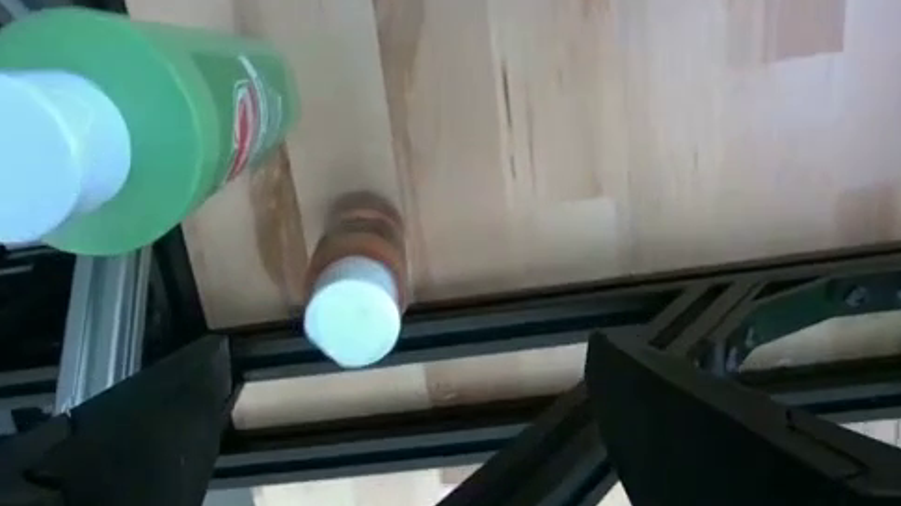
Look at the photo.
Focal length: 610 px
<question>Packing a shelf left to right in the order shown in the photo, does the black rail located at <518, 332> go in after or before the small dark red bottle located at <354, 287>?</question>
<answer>after</answer>
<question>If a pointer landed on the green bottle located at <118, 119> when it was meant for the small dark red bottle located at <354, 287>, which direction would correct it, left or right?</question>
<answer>right</answer>
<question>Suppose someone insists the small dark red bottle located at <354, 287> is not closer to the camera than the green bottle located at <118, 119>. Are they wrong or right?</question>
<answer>right</answer>
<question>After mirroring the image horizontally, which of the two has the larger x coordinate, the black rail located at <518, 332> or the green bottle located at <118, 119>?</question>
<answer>the green bottle</answer>
